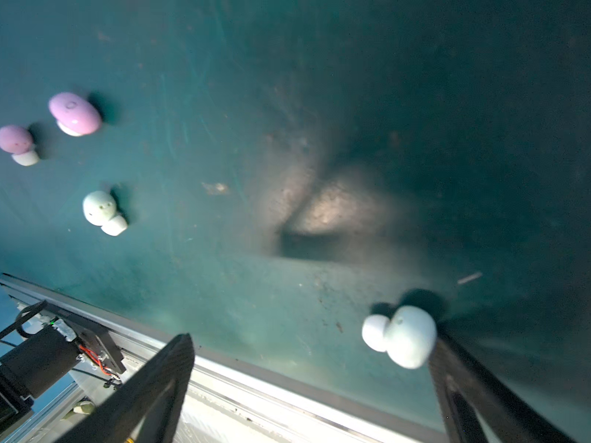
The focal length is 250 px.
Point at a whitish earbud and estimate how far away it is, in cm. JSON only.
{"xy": [403, 336], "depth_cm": 8.7}
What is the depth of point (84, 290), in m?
0.265
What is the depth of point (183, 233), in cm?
14.1
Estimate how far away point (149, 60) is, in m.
0.101
